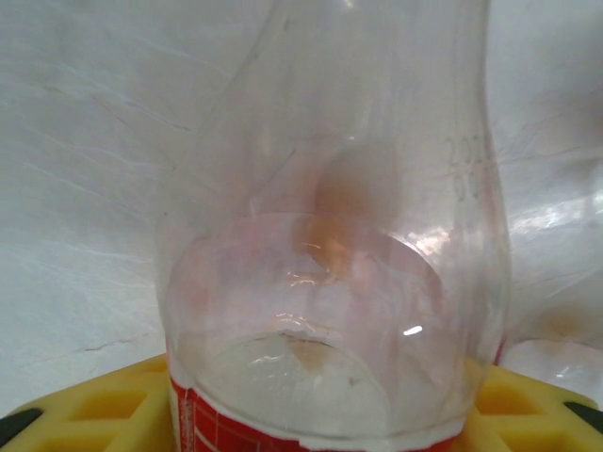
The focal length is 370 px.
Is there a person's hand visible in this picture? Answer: No, there isn't.
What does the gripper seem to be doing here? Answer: It seems to be grasping or picking up a clear plastic bottle.
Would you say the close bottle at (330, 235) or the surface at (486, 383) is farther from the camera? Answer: The close bottle at (330, 235).
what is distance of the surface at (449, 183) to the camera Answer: 111 mm.
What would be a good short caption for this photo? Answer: Clear plastic bottle up close
